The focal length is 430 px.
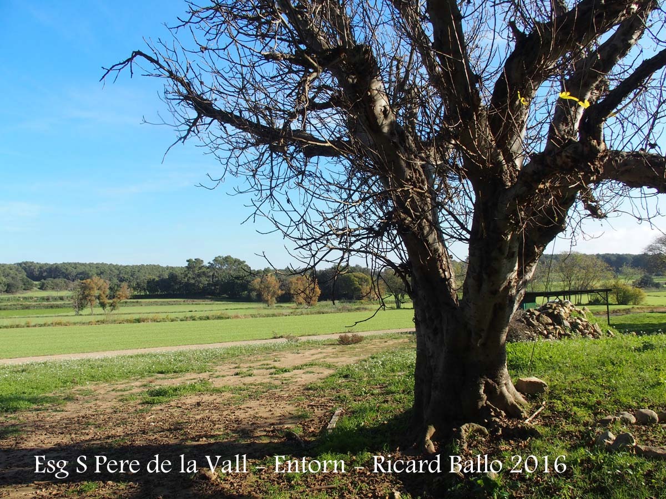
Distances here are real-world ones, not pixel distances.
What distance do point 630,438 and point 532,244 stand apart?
233 centimetres

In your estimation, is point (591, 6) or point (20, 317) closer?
point (591, 6)

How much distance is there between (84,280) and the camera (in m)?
78.6

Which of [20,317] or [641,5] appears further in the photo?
[20,317]

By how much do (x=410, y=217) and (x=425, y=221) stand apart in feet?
1.37

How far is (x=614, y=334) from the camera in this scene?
1703cm

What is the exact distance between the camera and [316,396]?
31.3 feet

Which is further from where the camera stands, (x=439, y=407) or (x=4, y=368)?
(x=4, y=368)

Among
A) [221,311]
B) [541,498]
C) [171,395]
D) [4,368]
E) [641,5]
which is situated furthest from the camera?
[221,311]

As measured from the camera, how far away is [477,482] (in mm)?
4281

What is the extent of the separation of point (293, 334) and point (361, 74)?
31.8 meters

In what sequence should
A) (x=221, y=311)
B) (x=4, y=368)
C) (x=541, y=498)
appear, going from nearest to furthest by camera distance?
(x=541, y=498)
(x=4, y=368)
(x=221, y=311)

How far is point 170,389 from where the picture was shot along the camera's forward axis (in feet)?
36.3

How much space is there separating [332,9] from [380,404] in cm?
644

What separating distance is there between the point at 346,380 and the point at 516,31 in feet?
28.9

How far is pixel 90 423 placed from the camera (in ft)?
27.3

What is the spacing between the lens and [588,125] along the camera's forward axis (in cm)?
377

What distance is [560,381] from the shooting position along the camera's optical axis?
712 cm

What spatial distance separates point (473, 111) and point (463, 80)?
483 mm

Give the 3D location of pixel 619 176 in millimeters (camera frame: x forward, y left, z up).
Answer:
(4746, -3130, 803)

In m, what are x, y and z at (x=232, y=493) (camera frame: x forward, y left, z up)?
(4.78, 1.10, -2.68)

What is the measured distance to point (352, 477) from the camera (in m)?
5.00

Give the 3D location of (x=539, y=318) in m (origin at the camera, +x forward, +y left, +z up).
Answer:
(16.83, -7.98, -2.68)
